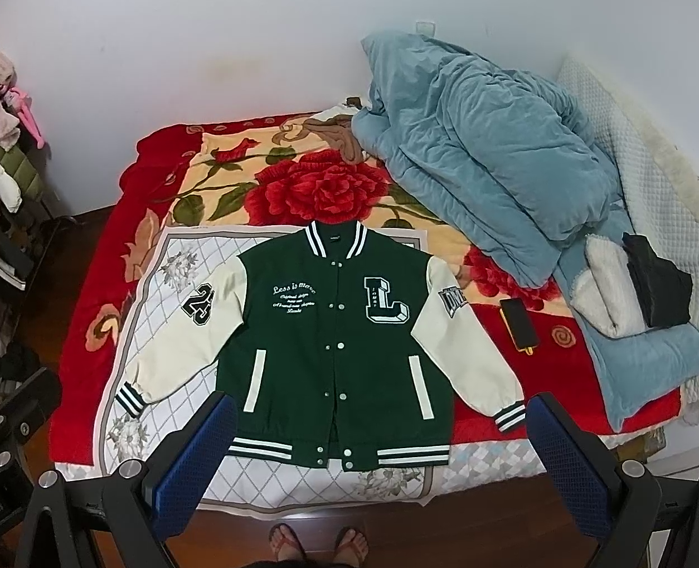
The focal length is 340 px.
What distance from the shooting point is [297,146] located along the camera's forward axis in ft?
4.364

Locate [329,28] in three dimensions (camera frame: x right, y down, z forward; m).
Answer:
(-0.120, -1.077, 1.160)

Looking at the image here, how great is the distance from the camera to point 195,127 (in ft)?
4.749

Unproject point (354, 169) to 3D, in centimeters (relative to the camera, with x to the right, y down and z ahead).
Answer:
(1.3, -42.6, 123.8)

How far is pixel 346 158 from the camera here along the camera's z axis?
50.07 inches

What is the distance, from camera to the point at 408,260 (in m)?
1.001

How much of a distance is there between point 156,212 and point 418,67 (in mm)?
1120

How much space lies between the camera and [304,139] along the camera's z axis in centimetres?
135.6

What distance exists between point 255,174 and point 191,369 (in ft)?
2.493

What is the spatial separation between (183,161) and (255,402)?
1.097 m

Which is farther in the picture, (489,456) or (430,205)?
(430,205)

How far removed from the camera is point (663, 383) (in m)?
0.656

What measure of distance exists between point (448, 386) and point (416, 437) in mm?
155

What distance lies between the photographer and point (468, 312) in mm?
905

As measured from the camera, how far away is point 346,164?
125.4 centimetres

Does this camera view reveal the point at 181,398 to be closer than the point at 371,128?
Yes

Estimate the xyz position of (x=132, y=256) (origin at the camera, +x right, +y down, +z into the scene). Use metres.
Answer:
(-0.775, -0.104, 1.046)

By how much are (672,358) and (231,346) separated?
1.293m

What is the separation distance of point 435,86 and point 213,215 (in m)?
0.894

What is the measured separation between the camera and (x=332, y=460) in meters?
0.702

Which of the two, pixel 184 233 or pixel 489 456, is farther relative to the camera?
pixel 184 233
